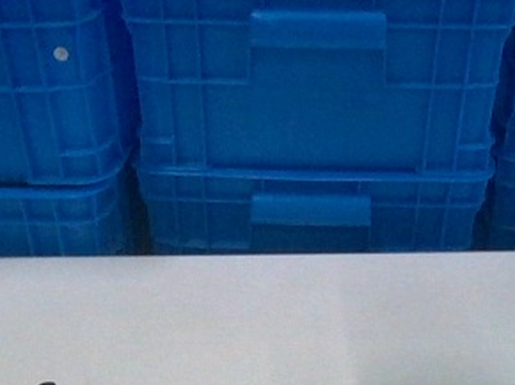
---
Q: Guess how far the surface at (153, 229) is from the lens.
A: 66.4 centimetres, roughly.
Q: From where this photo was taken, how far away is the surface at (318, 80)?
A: 58.0 centimetres or so.
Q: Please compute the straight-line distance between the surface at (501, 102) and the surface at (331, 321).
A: About 27.4 centimetres apart.
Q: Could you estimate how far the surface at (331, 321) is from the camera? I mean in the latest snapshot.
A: Estimated at 51.6 centimetres.
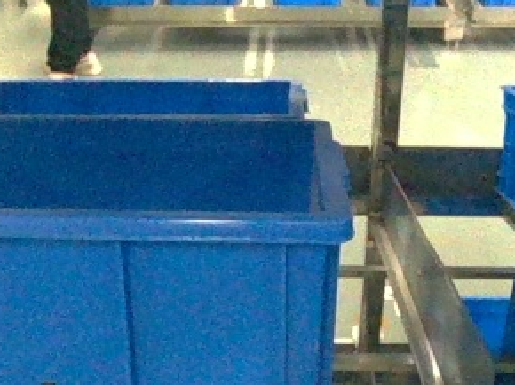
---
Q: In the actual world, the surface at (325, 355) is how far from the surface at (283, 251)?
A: They're about 9.1 centimetres apart.
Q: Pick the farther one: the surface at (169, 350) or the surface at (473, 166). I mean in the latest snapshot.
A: The surface at (473, 166) is more distant.
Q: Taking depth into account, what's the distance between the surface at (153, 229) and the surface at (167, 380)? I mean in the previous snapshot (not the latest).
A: Close to 21.6 centimetres.
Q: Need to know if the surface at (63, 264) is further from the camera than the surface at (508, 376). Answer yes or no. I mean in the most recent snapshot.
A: yes
